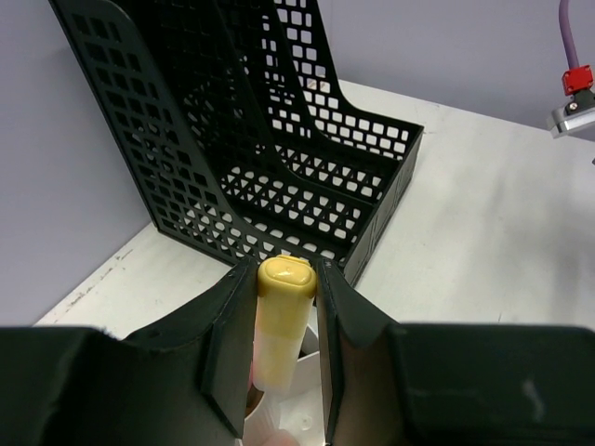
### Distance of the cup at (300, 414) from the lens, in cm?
roughly 29.5 cm

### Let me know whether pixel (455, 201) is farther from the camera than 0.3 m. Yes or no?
yes

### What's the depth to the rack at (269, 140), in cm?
roughly 38.1 cm

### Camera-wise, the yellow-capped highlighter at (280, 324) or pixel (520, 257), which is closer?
the yellow-capped highlighter at (280, 324)

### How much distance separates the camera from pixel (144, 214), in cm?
roughly 46.4 cm

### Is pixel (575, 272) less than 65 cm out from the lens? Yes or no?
yes

